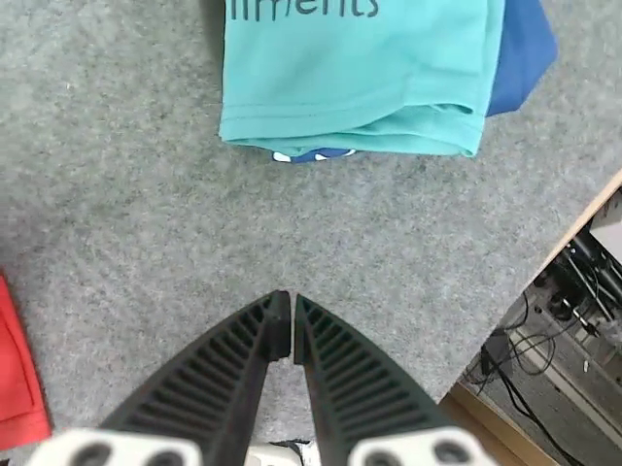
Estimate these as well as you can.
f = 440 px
Query: Which of these two is further from the camera: the point at x=229, y=61, the point at x=287, y=181? Format: JSON
Result: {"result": "point at x=287, y=181"}
Query: In this picture, how far from the camera is the point at x=6, y=388 (centimeters)? Format: JSON
Result: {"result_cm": 25.4}
Query: What distance is there between the point at x=6, y=388 and the point at x=287, y=181 (centimeters)? Format: JSON
Result: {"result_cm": 20.5}
Query: Not the pixel distance, the real one: how far is the point at x=229, y=61 from the point at x=337, y=326 (centimeters)? Format: JSON
Result: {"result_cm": 16.6}
Query: Is the point at x=421, y=23 less than 15 centimetres out from the lens? Format: JSON
Result: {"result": false}
Query: If you measured from the camera, how much farther would the point at x=203, y=320 be than the point at x=337, y=326 (centimeters)? Format: JSON
Result: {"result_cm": 14.9}
Query: For this image, determine the depth of the point at x=603, y=442. Answer in centimeters. Format: JSON
Result: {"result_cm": 119.4}
Query: Please determine how far apart the point at x=603, y=442 and the point at x=203, y=320 are. Answer in centimeters. Format: JSON
Result: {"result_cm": 135.8}
